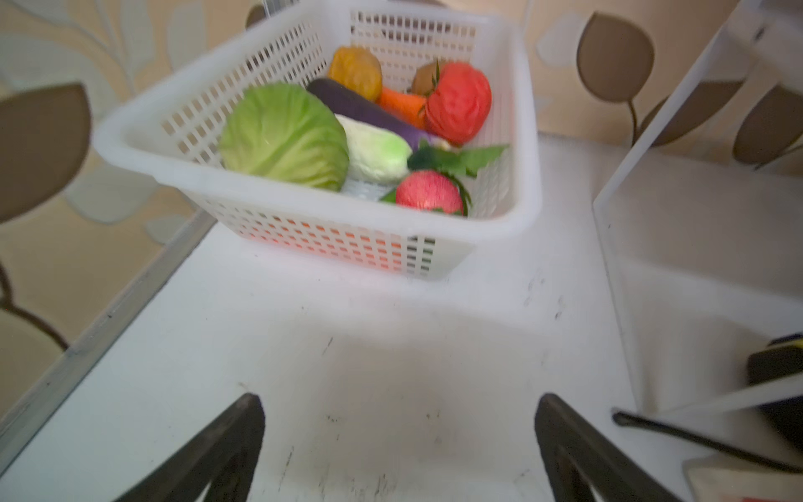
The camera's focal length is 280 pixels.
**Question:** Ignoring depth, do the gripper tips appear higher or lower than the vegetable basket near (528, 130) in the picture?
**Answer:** lower

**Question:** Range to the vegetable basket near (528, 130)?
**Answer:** 18.9 cm

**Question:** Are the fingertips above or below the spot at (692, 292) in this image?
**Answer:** below

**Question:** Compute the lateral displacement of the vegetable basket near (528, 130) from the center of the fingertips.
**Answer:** right by 8.9 cm

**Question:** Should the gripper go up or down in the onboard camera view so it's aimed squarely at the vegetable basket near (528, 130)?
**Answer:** up

